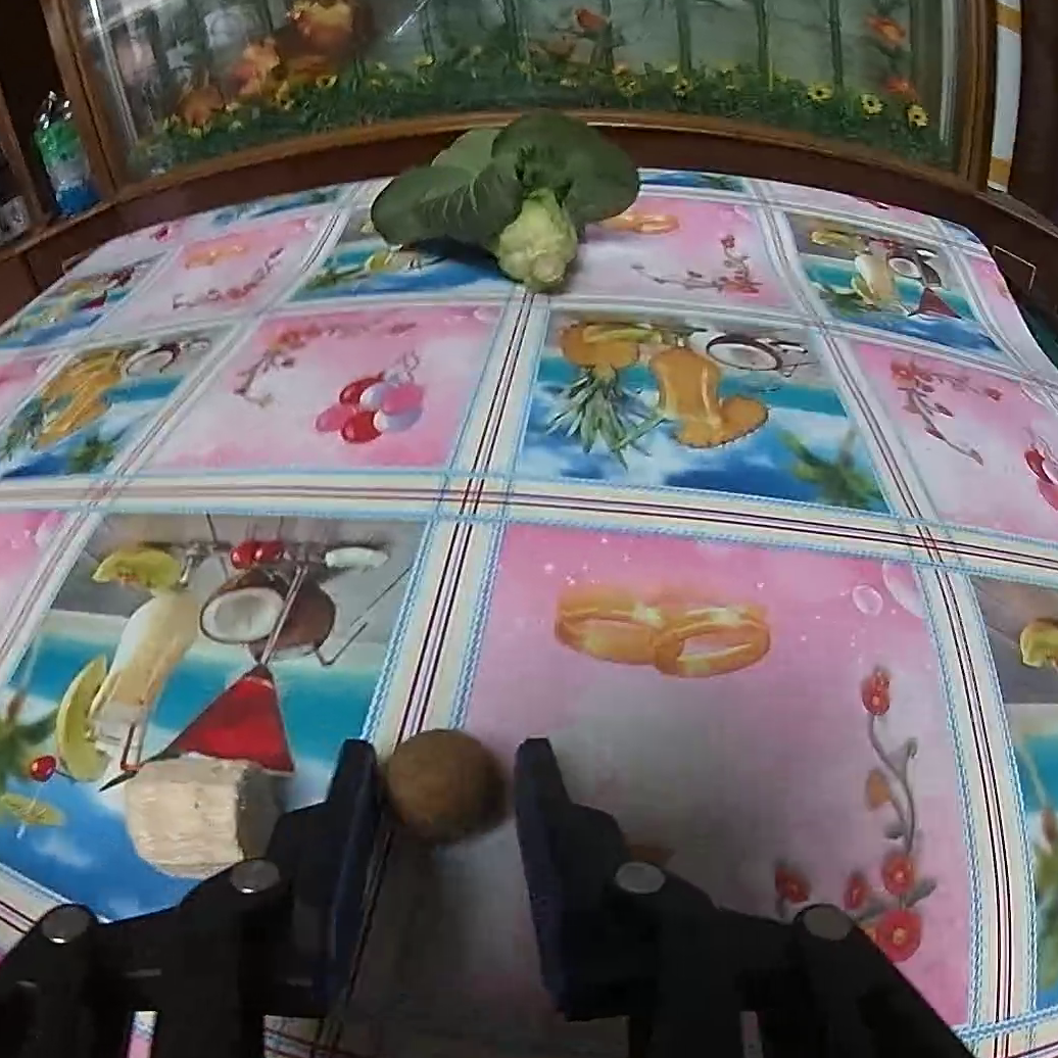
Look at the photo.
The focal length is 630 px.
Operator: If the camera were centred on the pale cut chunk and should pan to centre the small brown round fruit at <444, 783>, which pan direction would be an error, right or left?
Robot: Left.
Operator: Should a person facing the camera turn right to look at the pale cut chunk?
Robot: Yes.
